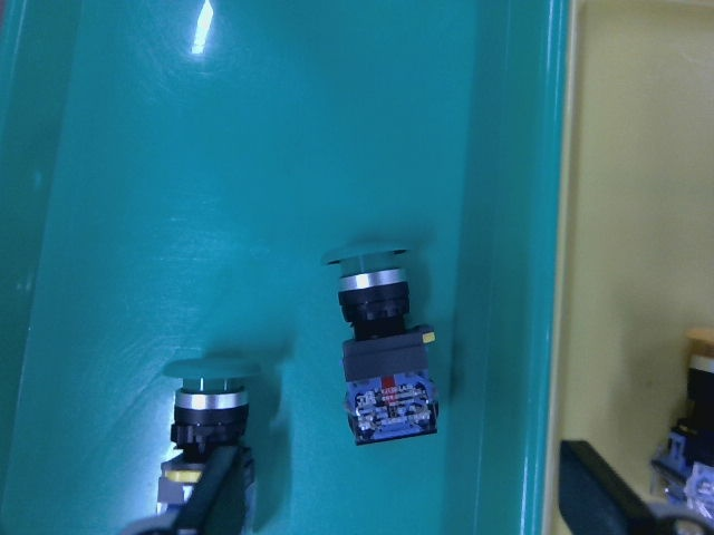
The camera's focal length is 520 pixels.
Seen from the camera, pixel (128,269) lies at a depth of 24 centimetres.
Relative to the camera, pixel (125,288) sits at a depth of 24 centimetres.
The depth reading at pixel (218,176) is 24 centimetres.
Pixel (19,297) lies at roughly 23 centimetres from the camera.
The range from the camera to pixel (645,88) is 24 centimetres.
